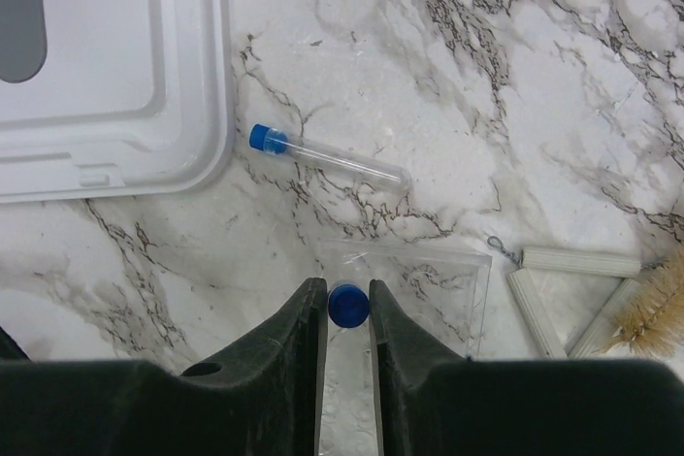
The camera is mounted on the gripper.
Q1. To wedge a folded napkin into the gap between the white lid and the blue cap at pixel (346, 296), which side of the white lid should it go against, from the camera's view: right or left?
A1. right

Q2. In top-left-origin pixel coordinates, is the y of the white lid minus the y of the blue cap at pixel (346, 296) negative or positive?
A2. negative

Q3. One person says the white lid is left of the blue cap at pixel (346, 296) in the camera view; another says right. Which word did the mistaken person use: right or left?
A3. right

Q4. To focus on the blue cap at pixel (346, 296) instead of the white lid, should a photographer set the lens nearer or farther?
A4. nearer

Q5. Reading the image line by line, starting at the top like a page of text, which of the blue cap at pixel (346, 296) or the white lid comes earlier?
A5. the white lid

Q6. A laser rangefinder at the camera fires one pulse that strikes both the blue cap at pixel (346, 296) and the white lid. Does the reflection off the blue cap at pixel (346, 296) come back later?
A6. no

